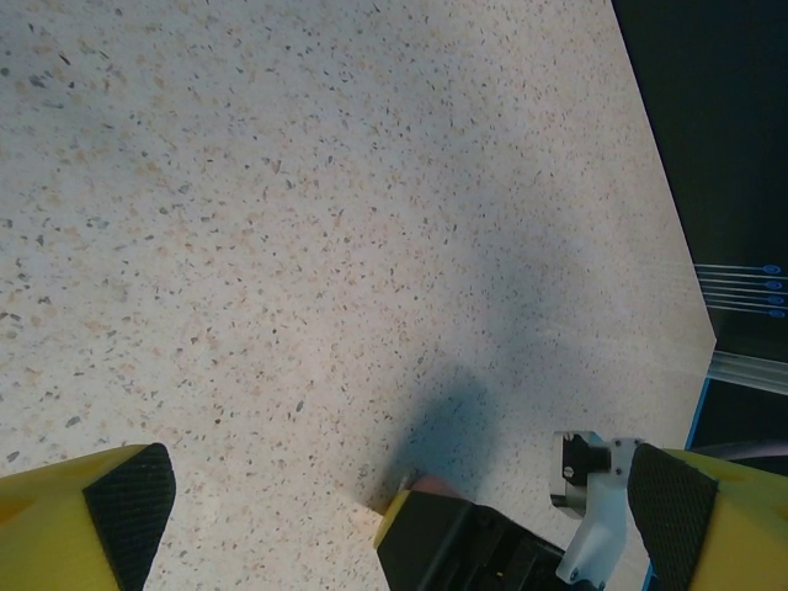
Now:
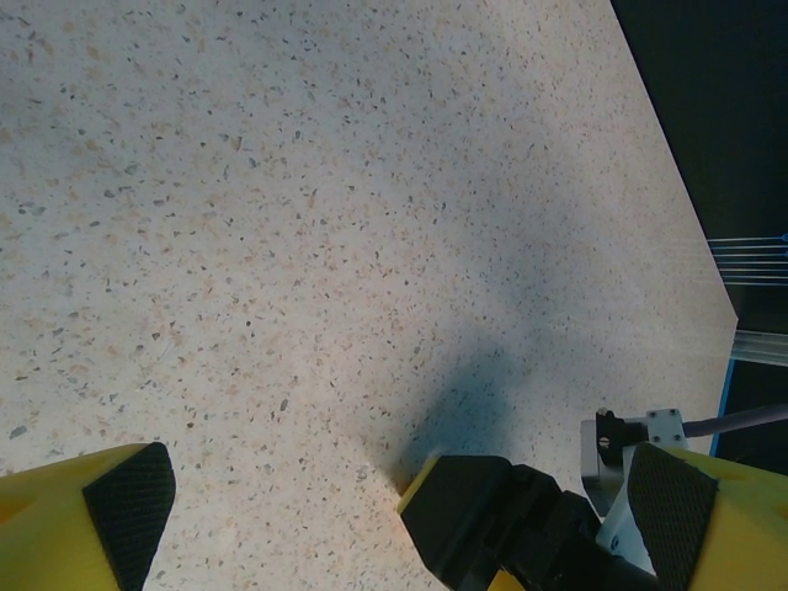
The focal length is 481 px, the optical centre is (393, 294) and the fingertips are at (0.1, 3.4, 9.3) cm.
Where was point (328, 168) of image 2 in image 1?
[354, 190]
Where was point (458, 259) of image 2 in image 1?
[464, 277]
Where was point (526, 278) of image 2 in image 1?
[523, 297]
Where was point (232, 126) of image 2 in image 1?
[273, 150]
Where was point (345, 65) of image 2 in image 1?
[377, 96]
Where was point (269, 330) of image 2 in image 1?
[291, 338]
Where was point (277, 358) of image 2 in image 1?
[297, 364]
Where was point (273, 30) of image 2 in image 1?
[316, 62]
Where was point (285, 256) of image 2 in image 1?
[310, 271]
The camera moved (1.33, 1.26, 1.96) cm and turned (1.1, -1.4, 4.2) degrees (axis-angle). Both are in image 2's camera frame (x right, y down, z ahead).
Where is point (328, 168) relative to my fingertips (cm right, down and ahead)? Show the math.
In image 1: (354, 190)
Lens distortion: small
With the camera's turn undone = (354, 190) rotated by (-1.1, 1.4, -4.2) degrees = (359, 202)
Disparity in y = 202 − 168 = 34 px
Pixels from centre = 202 − 294 = -92 px
Depth = (focal length × move down − pixels from centre × move ahead) ÷ disparity = (481 × 1.26 − (-92) × 1.96) ÷ 34 = (606.06 − (-180.32)) ÷ 34 = 786.38 ÷ 34 = 23.1 cm
Right of the camera = (x − centre x) × depth ÷ focal length = (328 − 393) × 23.1 ÷ 481 = -3.1 cm
Down from the camera = (y − centre y) × depth ÷ focal length = (168 − 294) × 23.1 ÷ 481 = -6.1 cm
Offset = (right, down, depth) − fingertips = (-3.1, -6.1, 23.1) − (0.1, 3.4, 9.3) = (-3.2, -9.5, 13.8) cm
Between the fingers? no
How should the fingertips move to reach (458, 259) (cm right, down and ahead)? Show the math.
In image 1: (464, 277)
Lens distortion: small
With the camera's turn undone = (464, 277) rotated by (-1.1, 1.4, -4.2) degrees = (475, 281)
Disparity in y = 281 − 259 = 22 px
Pixels from centre = 281 − 294 = -13 px
Depth = (focal length × move down − pixels from centre × move ahead) ÷ disparity = (481 × 1.26 − (-13) × 1.96) ÷ 22 = (606.06 − (-25.48)) ÷ 22 = 631.54 ÷ 22 = 28.7 cm
Right of the camera = (x − centre x) × depth ÷ focal length = (458 − 393) × 28.7 ÷ 481 = 3.9 cm
Down from the camera = (y − centre y) × depth ÷ focal length = (259 − 294) × 28.7 ÷ 481 = -2.1 cm
Offset = (right, down, depth) − fingertips = (3.9, -2.1, 28.7) − (0.1, 3.4, 9.3) = (3.8, -5.5, 19.4) cm
Between the fingers? no
